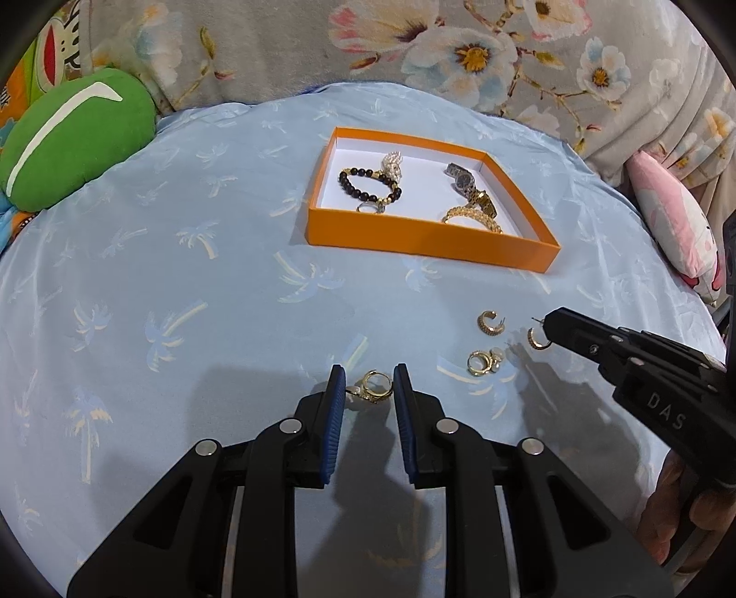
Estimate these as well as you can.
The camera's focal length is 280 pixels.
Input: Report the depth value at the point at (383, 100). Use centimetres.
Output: Approx. 38.8 centimetres
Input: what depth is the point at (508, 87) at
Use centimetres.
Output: Approx. 39.2 centimetres
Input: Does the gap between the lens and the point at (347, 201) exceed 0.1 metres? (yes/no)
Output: Yes
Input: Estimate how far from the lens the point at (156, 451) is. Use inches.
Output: Approx. 3.6 inches
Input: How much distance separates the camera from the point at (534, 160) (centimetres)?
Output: Approx. 38.2 centimetres
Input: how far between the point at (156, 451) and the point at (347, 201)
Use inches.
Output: Approx. 9.3 inches
